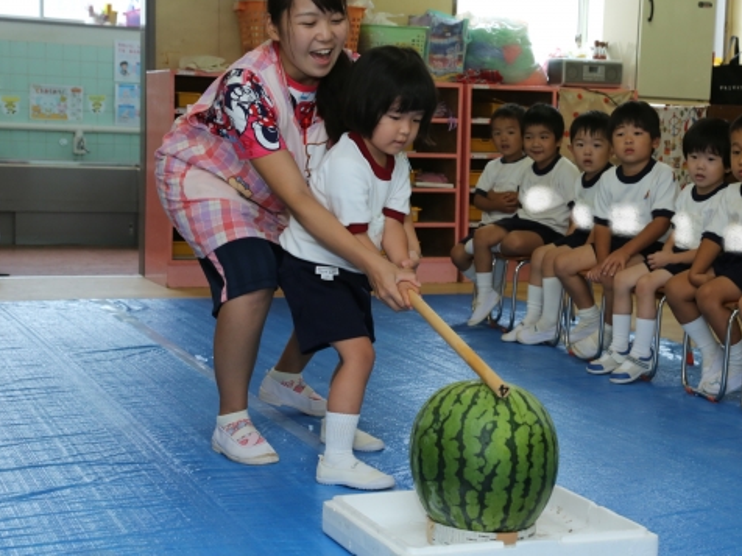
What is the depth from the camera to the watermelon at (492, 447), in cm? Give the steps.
Edge pixels: (480, 380), (480, 532)
True span across the line of sight ≈ 27.0 cm
Apparent span = 532 − 380 = 152 px
Focal length ≈ 1060 px
Distance = focal length × true span ÷ apparent span = 1060 × 27.0 ÷ 152 = 188.3 cm
